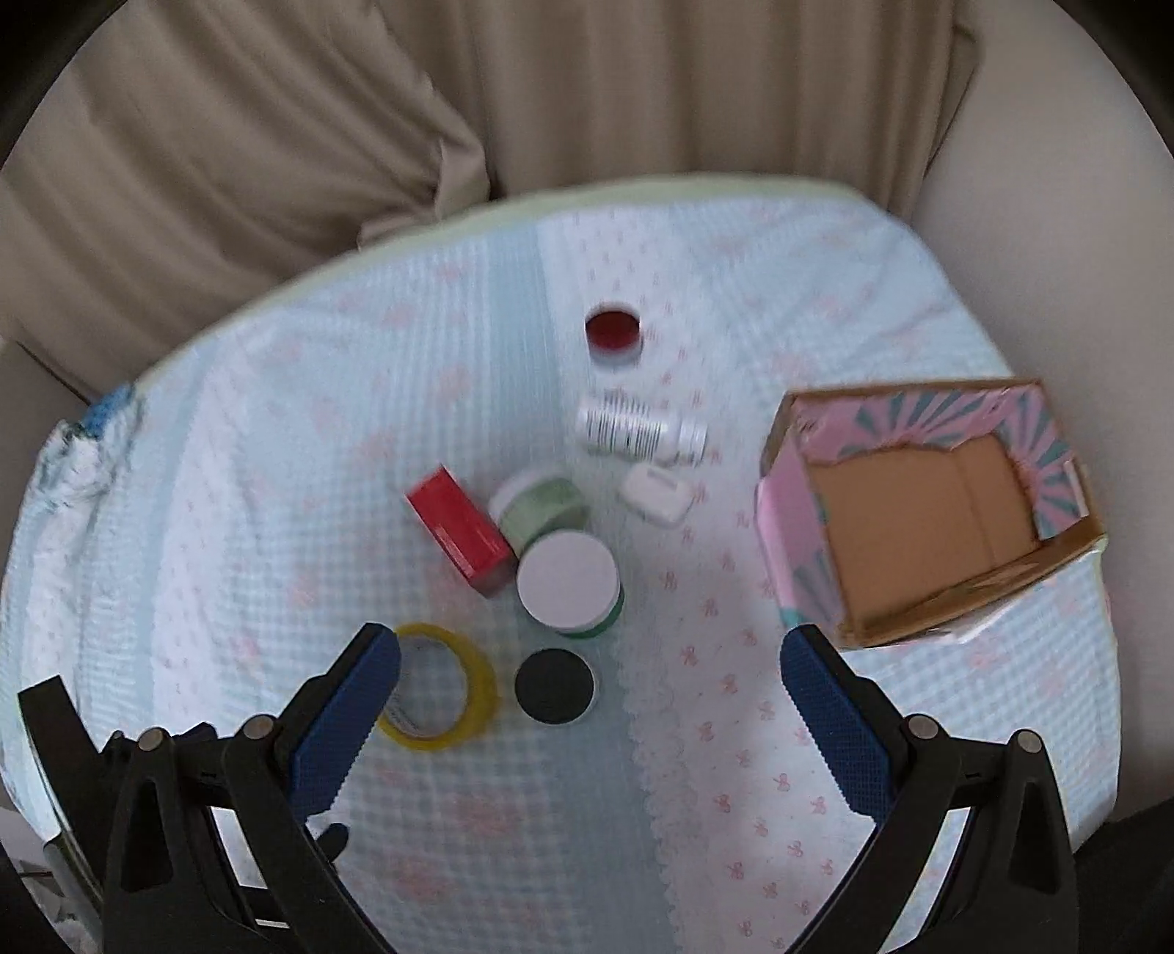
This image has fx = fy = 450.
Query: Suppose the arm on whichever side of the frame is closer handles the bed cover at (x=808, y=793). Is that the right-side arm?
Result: Yes
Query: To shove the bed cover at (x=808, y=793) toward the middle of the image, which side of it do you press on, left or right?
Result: Right
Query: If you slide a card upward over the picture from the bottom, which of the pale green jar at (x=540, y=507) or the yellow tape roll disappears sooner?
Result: The yellow tape roll
